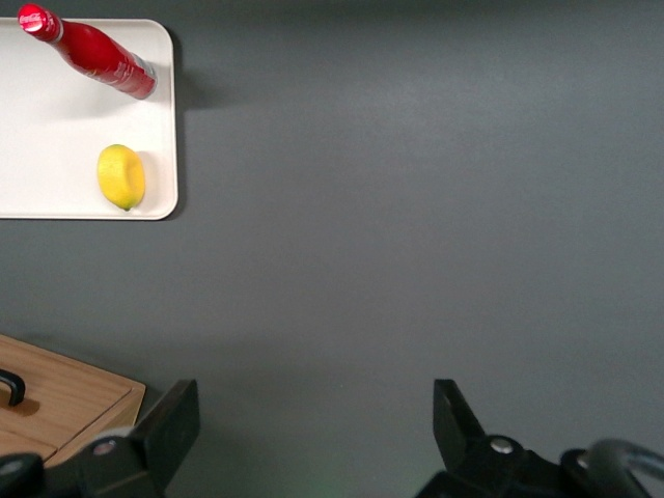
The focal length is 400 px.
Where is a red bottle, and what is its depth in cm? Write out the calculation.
Location: (90, 52)
Edges: (74, 68), (100, 30)
Apparent size = √((100 − 74)² + (68 − 30)²) = 46 px
True size ≈ 4.8 cm
Depth = focal length × true size ÷ apparent size = 400 × 4.8 ÷ 46 = 41.7 cm
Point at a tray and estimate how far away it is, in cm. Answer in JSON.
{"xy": [60, 114], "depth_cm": 54.7}
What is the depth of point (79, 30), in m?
0.394
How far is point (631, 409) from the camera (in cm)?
59.8
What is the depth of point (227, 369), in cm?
59.0
